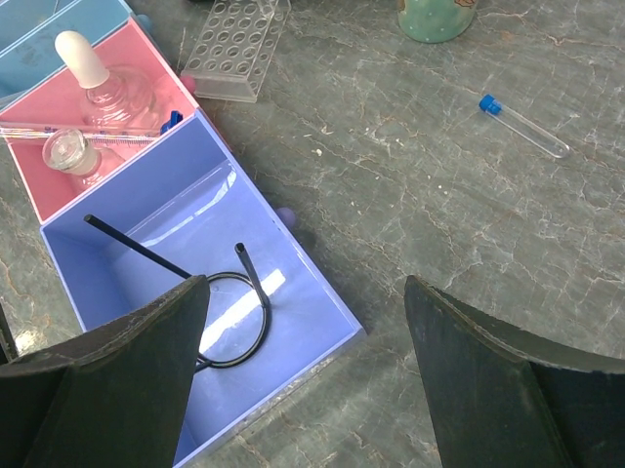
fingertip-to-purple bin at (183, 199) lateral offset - 0.124 metres to the left
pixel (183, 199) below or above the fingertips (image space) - above
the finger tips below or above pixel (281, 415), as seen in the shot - above
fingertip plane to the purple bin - 0.193 metres
